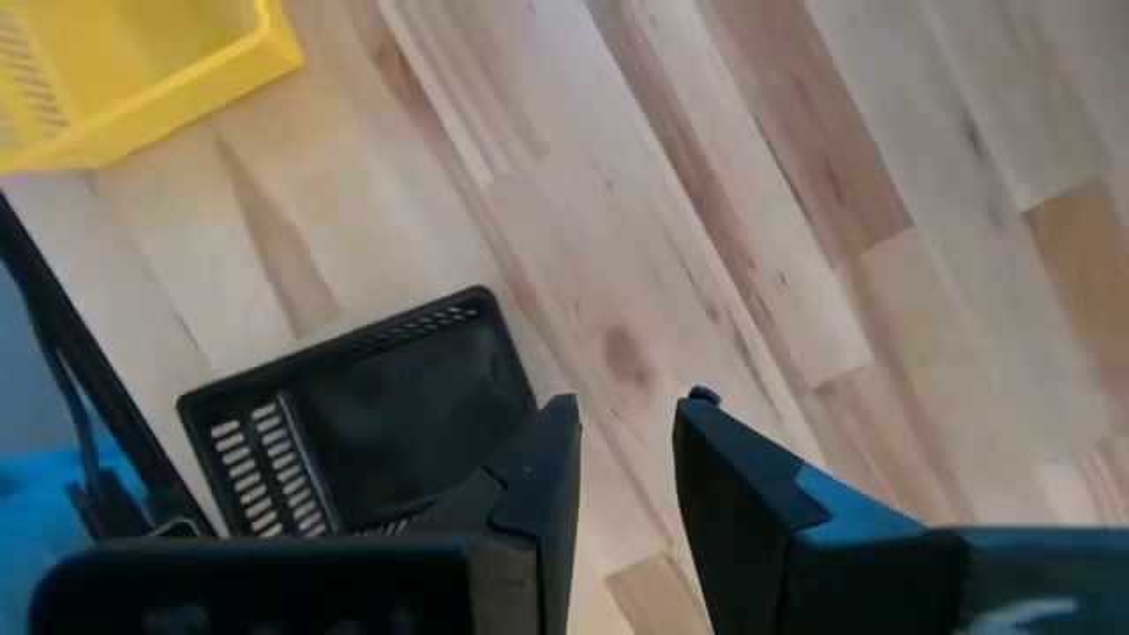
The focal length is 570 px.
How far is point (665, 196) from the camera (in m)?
0.272
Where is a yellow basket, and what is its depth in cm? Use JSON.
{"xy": [119, 67], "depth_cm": 28.2}
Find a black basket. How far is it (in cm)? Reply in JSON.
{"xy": [346, 431], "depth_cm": 30.4}
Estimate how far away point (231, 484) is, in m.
0.270
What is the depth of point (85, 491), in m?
0.292
